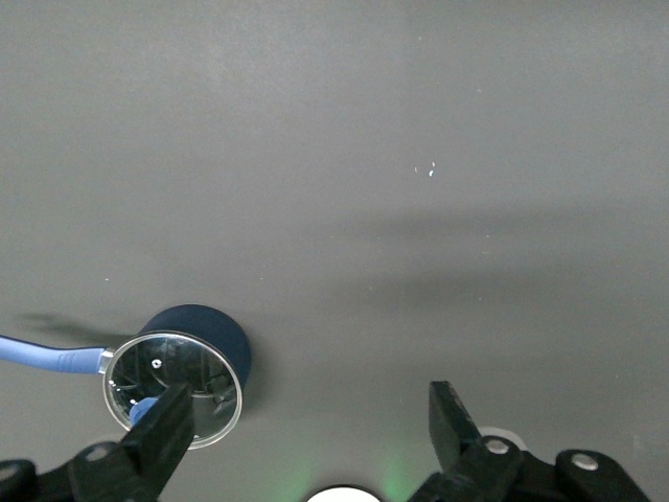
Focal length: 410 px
Prompt: Depth to point (339, 323), please.
Response: 558 millimeters

Prompt: Estimate depth: the blue handle seen at (42, 354).
Response: 482 millimeters

Prompt: So how far away from us is point (473, 392) in this picture?
Response: 590 millimeters

